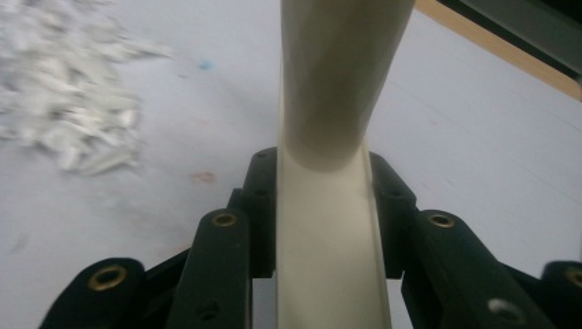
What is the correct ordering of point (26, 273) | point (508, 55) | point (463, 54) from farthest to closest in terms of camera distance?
1. point (508, 55)
2. point (463, 54)
3. point (26, 273)

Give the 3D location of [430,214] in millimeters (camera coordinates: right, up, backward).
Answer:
(35, -12, -74)

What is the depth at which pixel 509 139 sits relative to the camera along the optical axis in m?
0.282

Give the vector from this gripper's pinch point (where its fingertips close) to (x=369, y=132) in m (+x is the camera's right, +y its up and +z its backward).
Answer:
(0.057, 0.033, -0.136)

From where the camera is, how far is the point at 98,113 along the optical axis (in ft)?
0.668

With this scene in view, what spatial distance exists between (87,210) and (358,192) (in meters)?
0.162

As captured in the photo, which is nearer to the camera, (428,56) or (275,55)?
(275,55)

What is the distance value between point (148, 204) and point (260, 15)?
21.7 centimetres

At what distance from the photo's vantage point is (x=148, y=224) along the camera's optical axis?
0.174 m

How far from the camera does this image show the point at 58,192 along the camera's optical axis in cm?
17.2

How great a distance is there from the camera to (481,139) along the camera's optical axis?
273 millimetres

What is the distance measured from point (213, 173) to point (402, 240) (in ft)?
0.482

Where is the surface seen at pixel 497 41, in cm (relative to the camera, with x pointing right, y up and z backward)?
(28.5, 16.9, -40.8)

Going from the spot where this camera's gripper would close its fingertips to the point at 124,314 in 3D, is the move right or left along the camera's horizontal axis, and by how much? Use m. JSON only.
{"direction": "left", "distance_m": 0.037}

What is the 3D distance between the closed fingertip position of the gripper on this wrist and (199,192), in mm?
103

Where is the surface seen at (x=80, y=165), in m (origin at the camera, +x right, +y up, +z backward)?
(-0.130, -0.001, -0.183)

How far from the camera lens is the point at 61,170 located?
179 millimetres

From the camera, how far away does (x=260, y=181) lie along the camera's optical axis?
0.088m

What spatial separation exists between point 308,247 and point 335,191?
0.061 ft

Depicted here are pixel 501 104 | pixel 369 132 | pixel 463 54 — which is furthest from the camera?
pixel 463 54

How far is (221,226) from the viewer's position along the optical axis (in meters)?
0.070

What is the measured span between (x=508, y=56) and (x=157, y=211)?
1.488 feet

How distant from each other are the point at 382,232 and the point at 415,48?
0.308m

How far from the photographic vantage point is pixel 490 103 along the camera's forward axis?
304mm

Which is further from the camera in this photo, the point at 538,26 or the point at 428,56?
the point at 538,26

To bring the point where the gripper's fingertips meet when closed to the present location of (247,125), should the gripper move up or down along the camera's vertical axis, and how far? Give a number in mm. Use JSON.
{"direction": "up", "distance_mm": 36}

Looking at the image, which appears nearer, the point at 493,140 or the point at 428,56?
the point at 493,140
